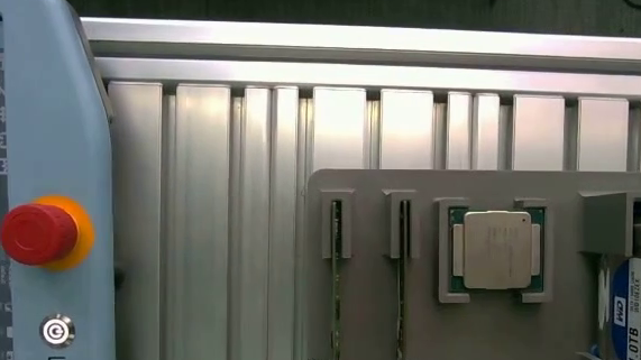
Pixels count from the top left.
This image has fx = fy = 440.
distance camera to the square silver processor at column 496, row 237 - 243 millimetres
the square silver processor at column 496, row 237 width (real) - 38 millimetres
